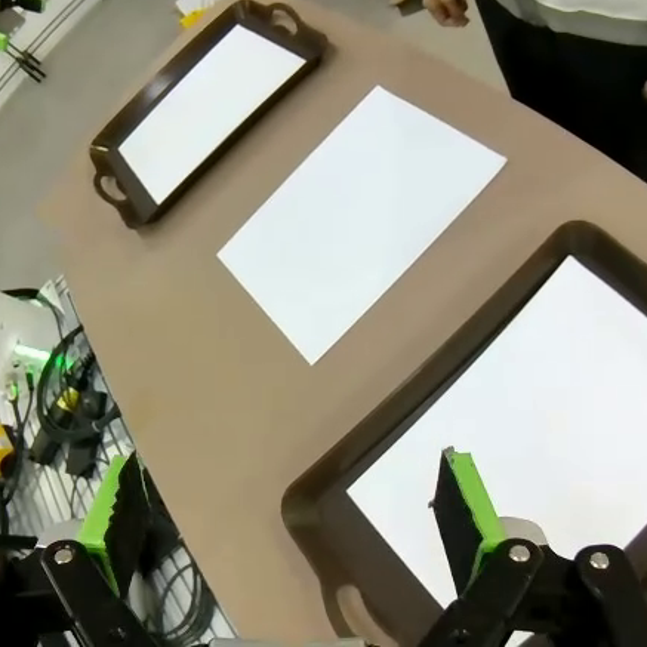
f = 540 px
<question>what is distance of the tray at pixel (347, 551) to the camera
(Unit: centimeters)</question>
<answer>44.7 cm</answer>
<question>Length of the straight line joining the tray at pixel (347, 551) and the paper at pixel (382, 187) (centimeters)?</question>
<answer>38.0 cm</answer>
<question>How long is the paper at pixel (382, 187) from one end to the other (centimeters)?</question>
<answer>29.4 cm</answer>
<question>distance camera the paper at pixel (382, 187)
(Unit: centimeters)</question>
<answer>57.7 cm</answer>
